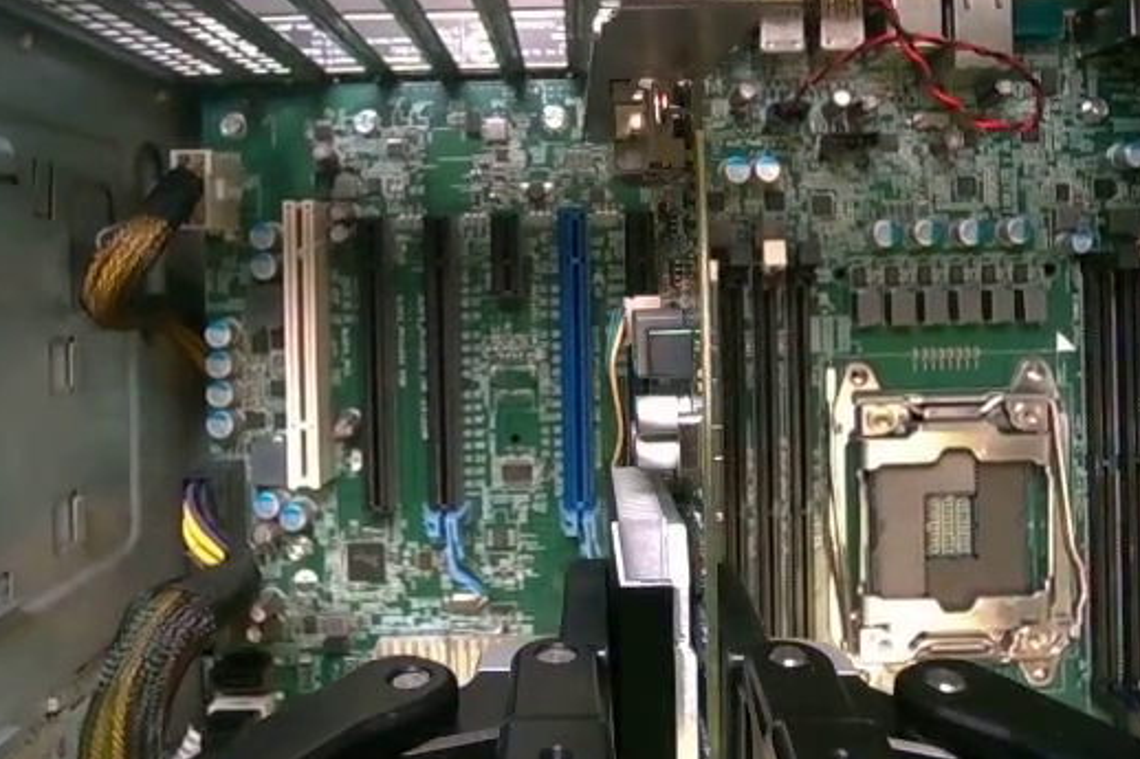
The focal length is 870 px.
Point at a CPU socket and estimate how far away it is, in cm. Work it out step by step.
Location: (956, 562)
Edges: (832, 522), (1075, 522)
Span in pixels = 1075 - 832 = 243 px
Real span ≈ 7.5 cm
Depth = focal length · real span / span in pixels = 870 · 7.5 / 243 = 26.9 cm
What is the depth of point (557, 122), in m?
0.271
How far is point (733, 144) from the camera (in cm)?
27.1
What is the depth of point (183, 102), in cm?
26.8
